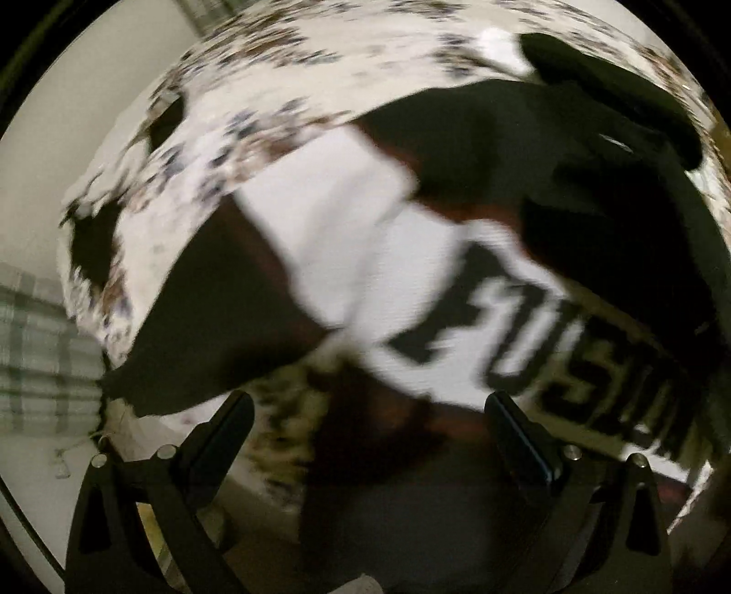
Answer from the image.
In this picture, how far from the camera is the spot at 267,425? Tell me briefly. Roughly 23.1 cm.
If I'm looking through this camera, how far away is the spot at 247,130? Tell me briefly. Roughly 29.0 cm from the viewpoint.
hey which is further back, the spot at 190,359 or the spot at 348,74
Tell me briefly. The spot at 348,74, by depth.
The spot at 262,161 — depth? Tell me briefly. It's roughly 27.0 cm from the lens.
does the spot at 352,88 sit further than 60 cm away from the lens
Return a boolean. False
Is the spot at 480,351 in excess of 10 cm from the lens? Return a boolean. True
